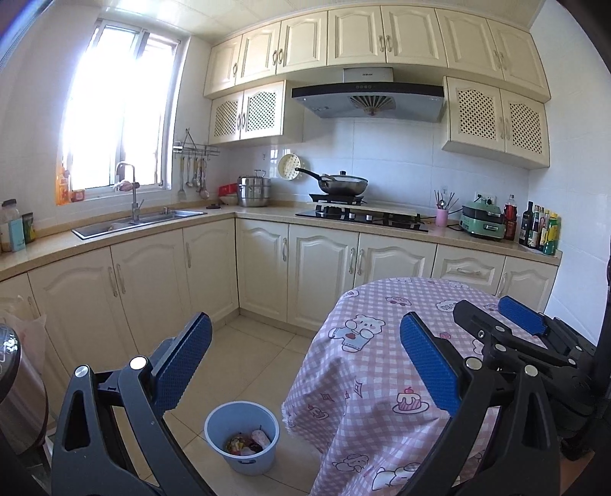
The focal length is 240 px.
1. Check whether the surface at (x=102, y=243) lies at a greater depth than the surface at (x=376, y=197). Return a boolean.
False
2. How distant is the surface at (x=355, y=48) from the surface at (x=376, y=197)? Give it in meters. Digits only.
1.08
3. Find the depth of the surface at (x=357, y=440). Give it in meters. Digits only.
0.30
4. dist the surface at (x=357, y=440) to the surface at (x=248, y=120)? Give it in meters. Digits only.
1.94
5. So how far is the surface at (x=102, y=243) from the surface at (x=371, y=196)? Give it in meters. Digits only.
1.68
